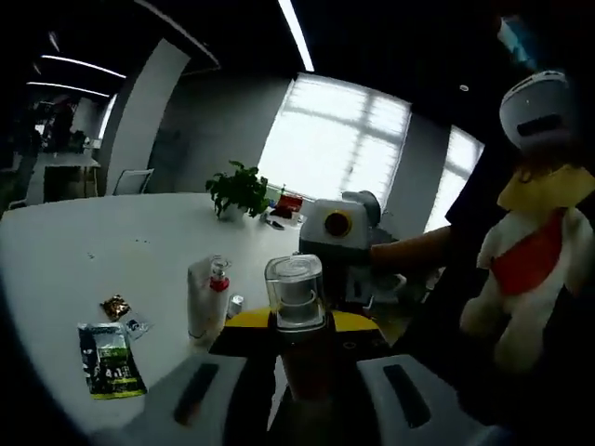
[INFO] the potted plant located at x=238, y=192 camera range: 102.1 cm
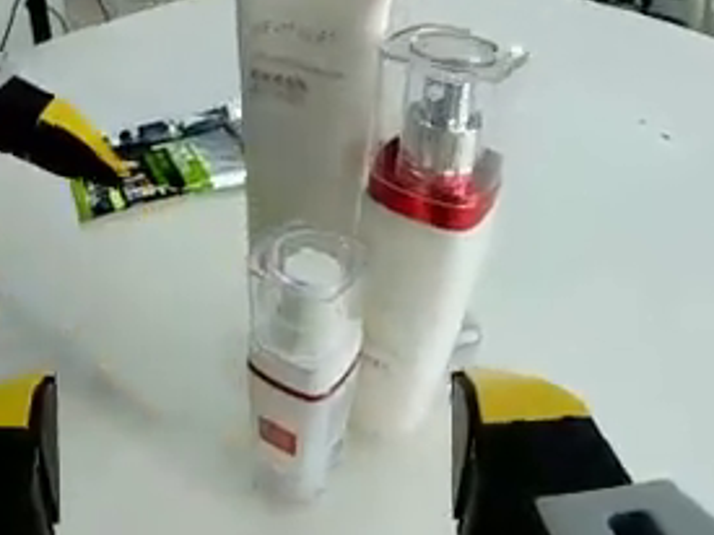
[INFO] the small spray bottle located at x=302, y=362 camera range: 15.2 cm
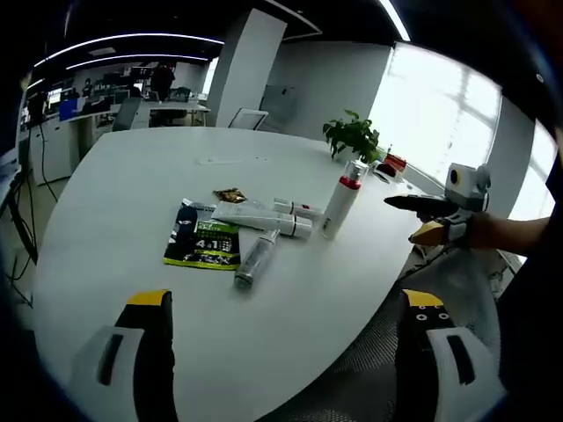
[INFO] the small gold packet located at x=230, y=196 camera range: 41.3 cm
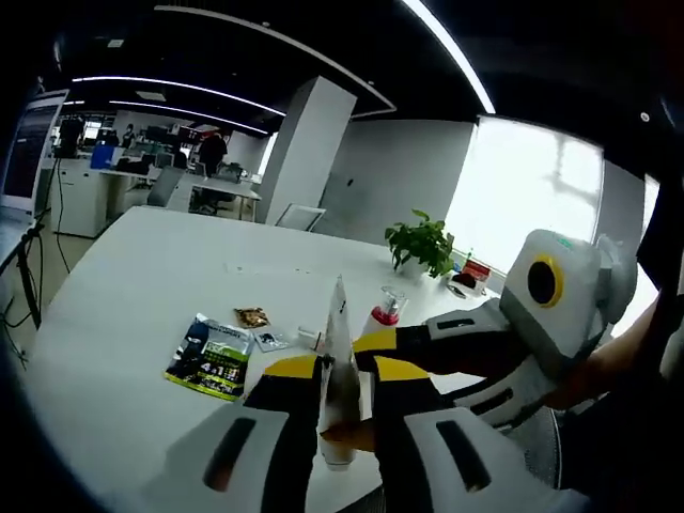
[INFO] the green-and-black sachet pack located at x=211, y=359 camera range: 26.9 cm
